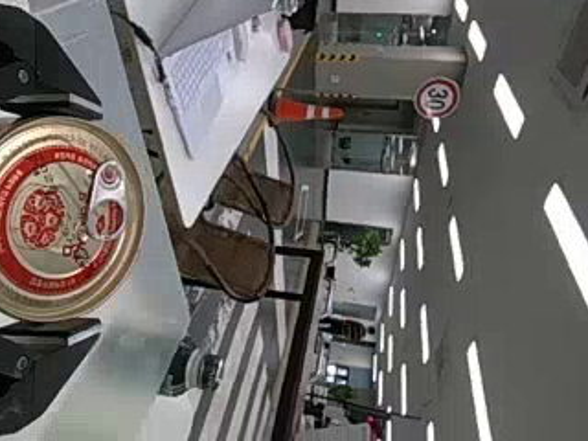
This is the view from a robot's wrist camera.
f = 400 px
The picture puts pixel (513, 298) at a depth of 13.9 feet.
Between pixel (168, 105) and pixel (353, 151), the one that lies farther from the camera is pixel (353, 151).
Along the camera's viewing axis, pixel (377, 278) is 32.1 feet out.
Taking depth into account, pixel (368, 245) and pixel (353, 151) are 9.3 feet apart.
